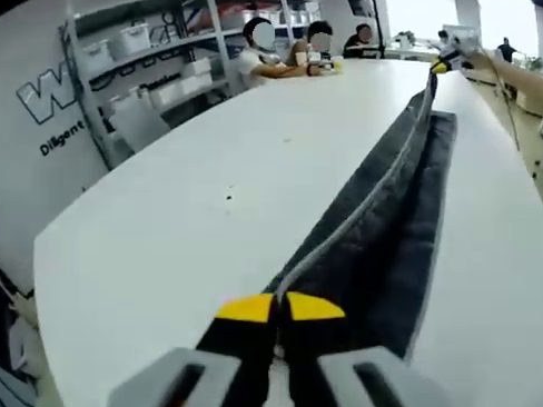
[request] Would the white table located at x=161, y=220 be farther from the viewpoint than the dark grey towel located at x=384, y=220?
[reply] Yes.
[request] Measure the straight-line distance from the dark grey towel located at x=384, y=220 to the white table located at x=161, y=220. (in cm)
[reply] 38.7 centimeters.
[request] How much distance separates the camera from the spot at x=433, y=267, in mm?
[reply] 225 millimeters.
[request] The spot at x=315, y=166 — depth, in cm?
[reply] 45.0 centimeters.
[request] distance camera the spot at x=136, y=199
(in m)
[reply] 0.512 meters.
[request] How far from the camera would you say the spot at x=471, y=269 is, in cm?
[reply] 20.0 centimeters.
